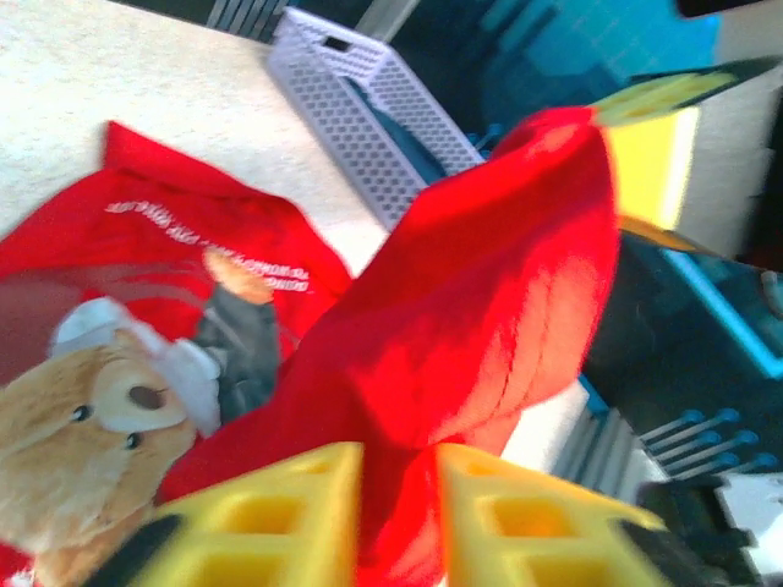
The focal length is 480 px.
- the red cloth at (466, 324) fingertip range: 1.3 in.
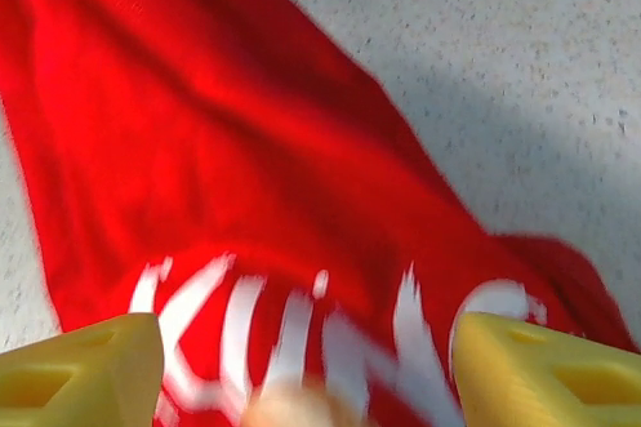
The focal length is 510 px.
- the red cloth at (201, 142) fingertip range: 2.8 in.
